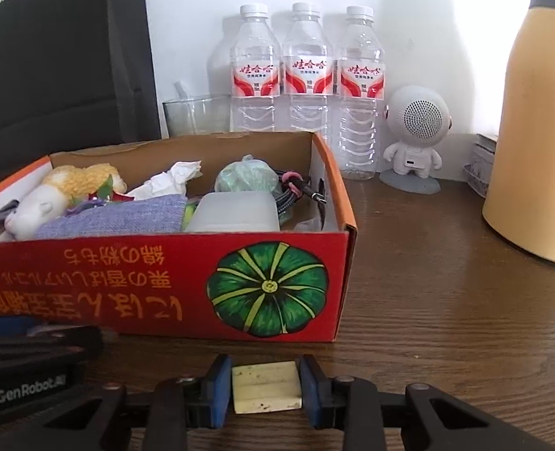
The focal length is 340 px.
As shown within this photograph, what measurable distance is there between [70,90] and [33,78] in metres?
0.07

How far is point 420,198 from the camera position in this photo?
38.4 cm

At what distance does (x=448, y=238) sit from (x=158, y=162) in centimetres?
30.8

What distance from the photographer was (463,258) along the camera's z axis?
266mm

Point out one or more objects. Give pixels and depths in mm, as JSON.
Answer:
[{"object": "yellow block", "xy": [266, 386], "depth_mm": 121}, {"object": "desk", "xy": [473, 319], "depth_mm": 197}, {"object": "red box", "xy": [126, 291], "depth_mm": 168}]

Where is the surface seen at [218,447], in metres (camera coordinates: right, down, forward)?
(-0.025, 0.096, 0.126)

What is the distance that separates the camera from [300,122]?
405 millimetres

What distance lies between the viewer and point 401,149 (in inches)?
16.19

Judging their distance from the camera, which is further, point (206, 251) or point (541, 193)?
point (541, 193)

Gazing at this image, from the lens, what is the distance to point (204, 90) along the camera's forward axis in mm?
447

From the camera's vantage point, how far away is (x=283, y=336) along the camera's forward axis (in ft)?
0.59

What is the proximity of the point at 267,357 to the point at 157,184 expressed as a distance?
0.22 meters

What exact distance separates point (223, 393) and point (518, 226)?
0.32 m

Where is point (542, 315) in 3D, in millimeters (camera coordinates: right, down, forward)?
(201, 57, 197)

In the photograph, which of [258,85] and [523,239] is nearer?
[523,239]

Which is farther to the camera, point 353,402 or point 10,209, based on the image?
point 10,209

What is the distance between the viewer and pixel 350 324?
19.7 cm

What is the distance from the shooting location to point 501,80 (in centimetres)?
39.7
